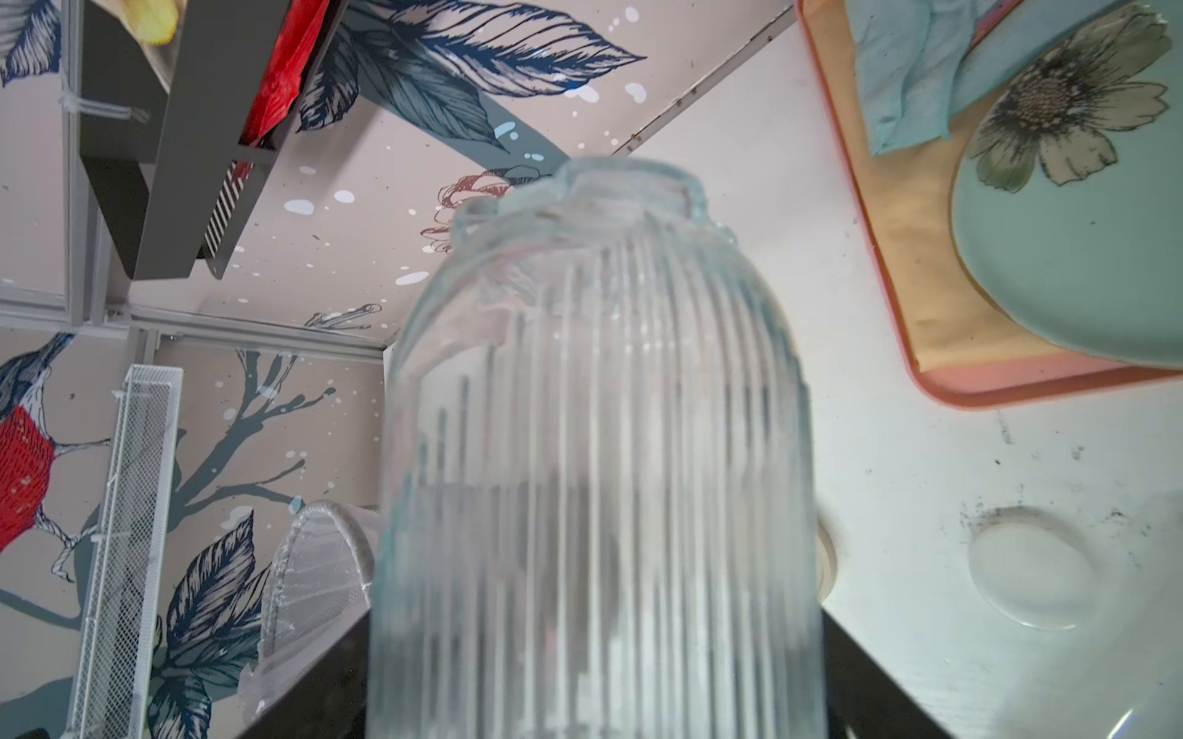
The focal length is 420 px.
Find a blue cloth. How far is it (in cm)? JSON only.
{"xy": [918, 78], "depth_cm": 29.9}
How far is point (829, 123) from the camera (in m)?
0.359
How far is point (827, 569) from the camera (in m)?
0.324
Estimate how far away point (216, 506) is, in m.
0.678
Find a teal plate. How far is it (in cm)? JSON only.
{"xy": [1069, 175], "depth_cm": 25.3}
